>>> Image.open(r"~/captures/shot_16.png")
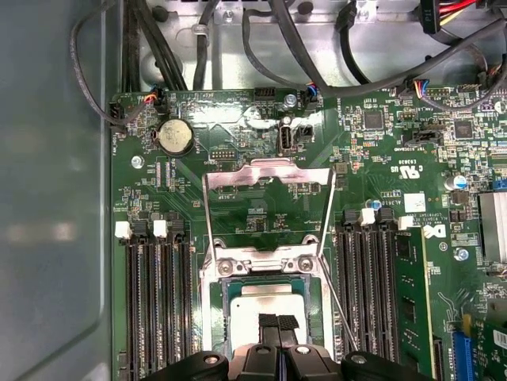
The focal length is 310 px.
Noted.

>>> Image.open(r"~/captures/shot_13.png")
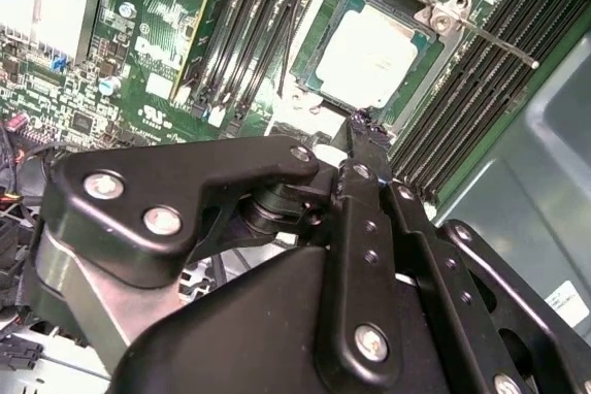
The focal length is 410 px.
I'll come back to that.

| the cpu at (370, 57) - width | 43 millimeters |
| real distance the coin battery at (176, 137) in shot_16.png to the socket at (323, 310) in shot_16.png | 134 millimeters |
